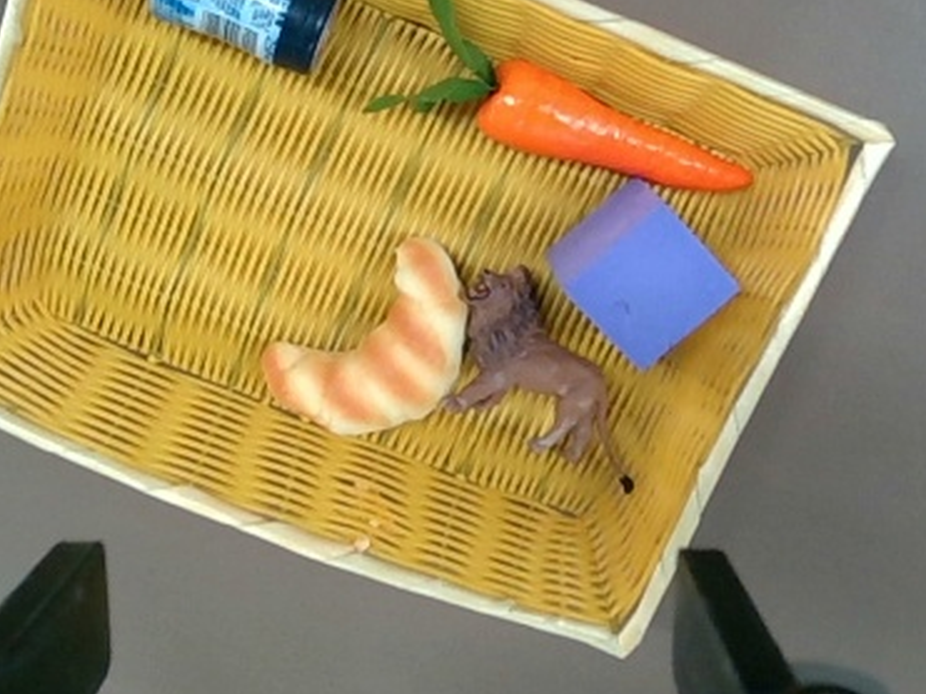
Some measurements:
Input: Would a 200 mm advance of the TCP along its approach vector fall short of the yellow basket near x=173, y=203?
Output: Yes.
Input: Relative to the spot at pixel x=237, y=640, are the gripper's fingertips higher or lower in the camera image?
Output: In the camera image, the gripper's fingertips appear higher than the spot at pixel x=237, y=640.
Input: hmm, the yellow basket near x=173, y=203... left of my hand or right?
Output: To bring the tool in line with the yellow basket near x=173, y=203, nudge it left.
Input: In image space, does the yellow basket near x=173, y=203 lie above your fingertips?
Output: Yes.
